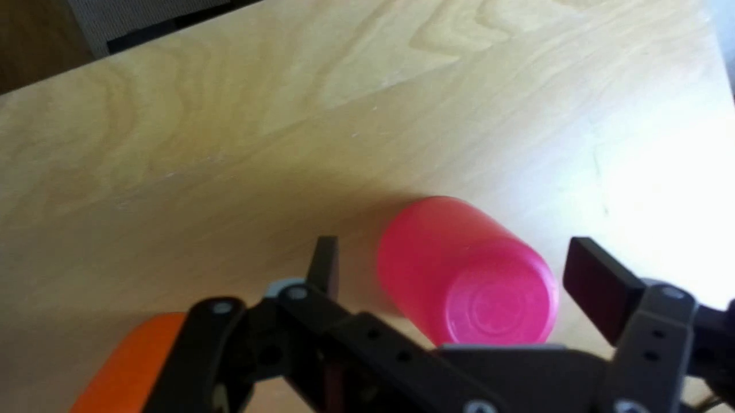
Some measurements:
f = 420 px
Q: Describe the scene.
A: A black gripper is open around a pinkish-red plastic cup on a light wooden table. The cup's closed base faces the camera. Part of an orange object shows at the lower left, and a darker floor area is visible beyond the table edge at the upper left.
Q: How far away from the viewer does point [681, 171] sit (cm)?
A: Close to 26.7 centimetres.
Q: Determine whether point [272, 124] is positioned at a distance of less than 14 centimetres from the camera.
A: no
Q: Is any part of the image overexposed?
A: Yes, bright glare washes out the tabletop on the right side.
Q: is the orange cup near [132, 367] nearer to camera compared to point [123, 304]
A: yes
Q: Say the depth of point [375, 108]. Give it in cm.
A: 23.8 centimetres or so.
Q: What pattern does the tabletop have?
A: It has a light wood grain with wavy, curving lines.
